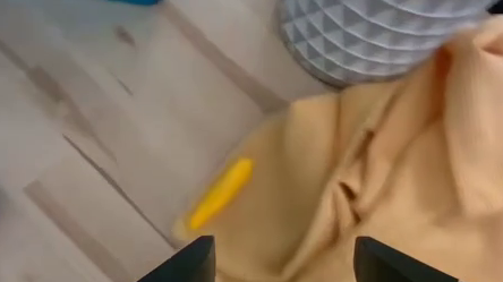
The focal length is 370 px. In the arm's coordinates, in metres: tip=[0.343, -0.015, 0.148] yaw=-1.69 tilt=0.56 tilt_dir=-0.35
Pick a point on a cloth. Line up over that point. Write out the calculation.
Cloth: pixel (398, 202)
Going straight down, the gripper lands at: (245, 258)
Error right in the picture ≈ 0.105 m
Error up in the picture ≈ 0.039 m
Picture right, in the arm's axes = (cos(yaw), sin(yaw)) = (cos(-1.69), sin(-1.69)) = (-0.119, -0.993)
Picture up, in the arm's axes = (-sin(yaw), cos(yaw)) = (0.993, -0.119)
Move = error right · picture right + error up · picture up = 0.105 · (-0.119, -0.993) + 0.039 · (0.993, -0.119) = (0.026, -0.109) m
Target = tip + move = (0.343, -0.015) + (0.026, -0.109) = (0.369, -0.124) m
Length of the move = √(0.026² + (-0.109)²) = 0.112 m
Lined up already (within 0.02 m)? 0.112 ≥ 0.02, so no
